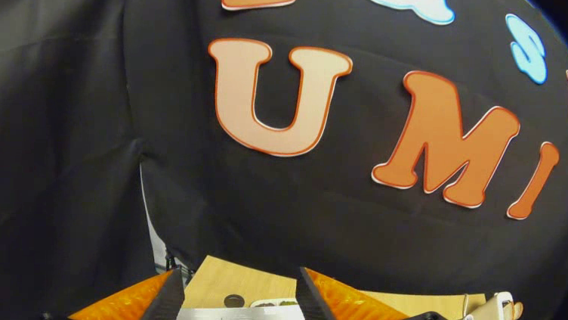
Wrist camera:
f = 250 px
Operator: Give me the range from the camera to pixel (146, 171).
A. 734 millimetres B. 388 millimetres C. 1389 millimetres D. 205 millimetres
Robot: A
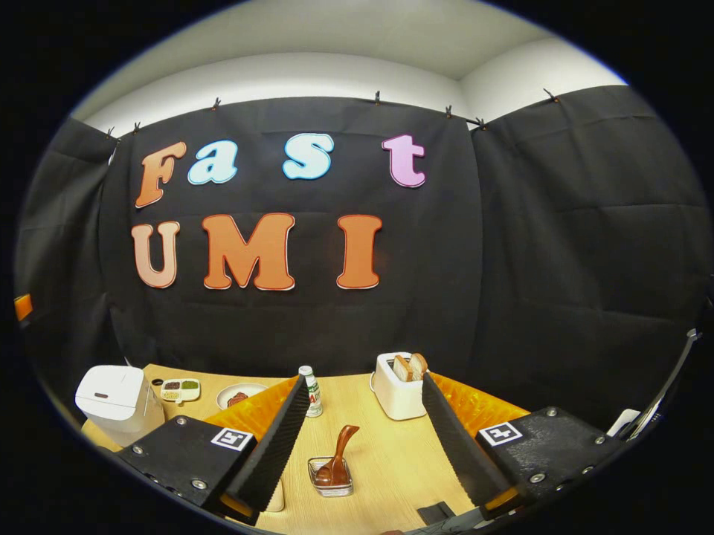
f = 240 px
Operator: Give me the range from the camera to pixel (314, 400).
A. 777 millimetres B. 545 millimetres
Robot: B
